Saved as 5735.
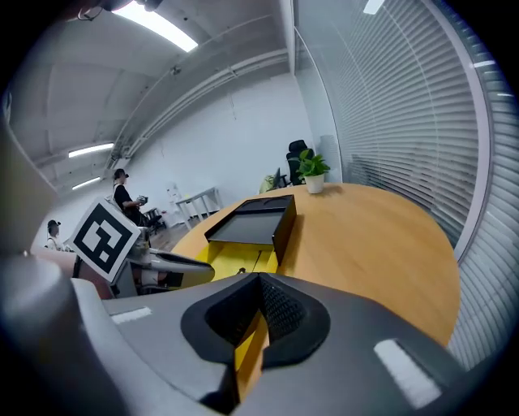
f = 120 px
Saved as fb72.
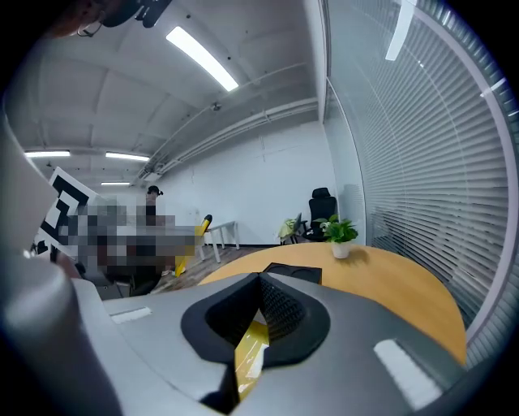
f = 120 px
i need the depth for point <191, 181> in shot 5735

3.10 m from the camera.

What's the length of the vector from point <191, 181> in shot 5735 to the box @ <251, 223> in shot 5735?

~3.43 m

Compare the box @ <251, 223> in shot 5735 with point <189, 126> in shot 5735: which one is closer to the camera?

Should be the box @ <251, 223> in shot 5735.

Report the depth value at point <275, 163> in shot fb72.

Roughly 2.62 m from the viewpoint.

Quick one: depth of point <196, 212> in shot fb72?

Estimated at 3.69 m.

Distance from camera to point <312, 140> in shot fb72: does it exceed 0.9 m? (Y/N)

Y

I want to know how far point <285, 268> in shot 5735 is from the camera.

Estimated at 0.25 m.

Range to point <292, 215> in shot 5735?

Around 0.38 m.

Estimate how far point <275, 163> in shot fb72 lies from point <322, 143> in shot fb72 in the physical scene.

Around 1.07 m, point to point.

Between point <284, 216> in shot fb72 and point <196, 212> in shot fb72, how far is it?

My estimate is 2.78 m.

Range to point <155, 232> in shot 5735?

That's 3.37 m.

